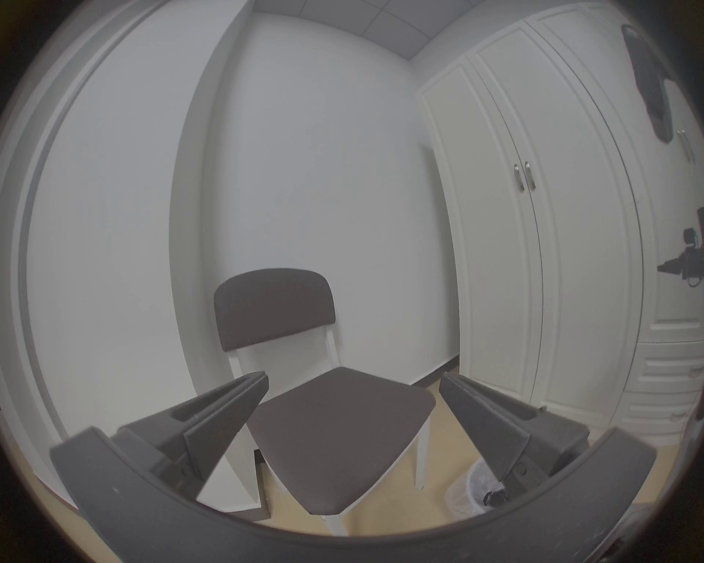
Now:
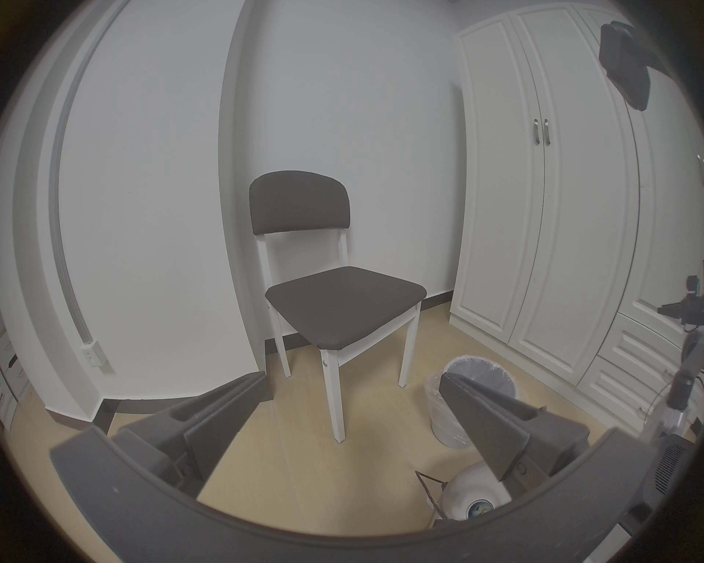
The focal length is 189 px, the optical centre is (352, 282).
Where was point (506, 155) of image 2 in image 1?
[490, 212]
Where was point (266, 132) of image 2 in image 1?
[235, 224]
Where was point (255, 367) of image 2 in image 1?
[245, 492]
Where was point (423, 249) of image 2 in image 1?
[418, 324]
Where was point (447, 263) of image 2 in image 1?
[446, 330]
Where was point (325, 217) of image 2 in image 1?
[306, 319]
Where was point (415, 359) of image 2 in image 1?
[430, 451]
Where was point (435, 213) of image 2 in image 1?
[425, 283]
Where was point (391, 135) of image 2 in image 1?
[368, 212]
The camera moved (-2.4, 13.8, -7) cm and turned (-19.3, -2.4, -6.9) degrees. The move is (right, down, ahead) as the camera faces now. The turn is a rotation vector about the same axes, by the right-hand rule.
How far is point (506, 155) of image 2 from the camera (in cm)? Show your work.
In image 1: (490, 212)
Lens distortion: too large to triangulate
Depth ≈ 58.3 cm
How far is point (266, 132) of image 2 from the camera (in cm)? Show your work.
In image 1: (235, 224)
Lens distortion: too large to triangulate
Depth ≈ 57.6 cm
